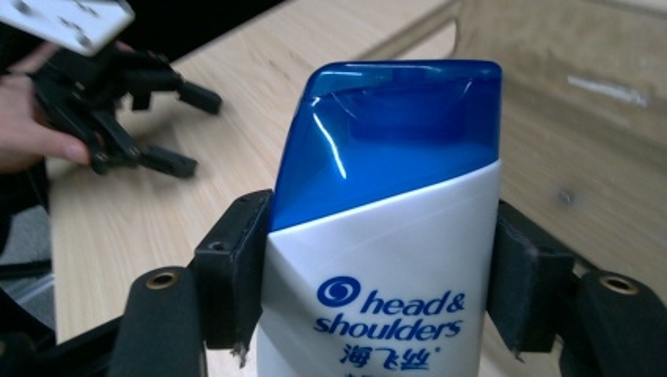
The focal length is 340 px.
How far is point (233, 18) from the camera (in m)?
0.719
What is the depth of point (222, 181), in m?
0.290
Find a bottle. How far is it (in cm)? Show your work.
Pixel: (394, 228)
Opposite edges: (272, 213), (495, 225)
Size in pixels = √((495 - 272)² + (225 - 213)²) = 223 px
Physical size ≈ 5.1 cm
Depth = focal length × physical size / size in pixels = 340 × 5.1 / 223 = 7.8 cm
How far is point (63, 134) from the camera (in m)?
0.264
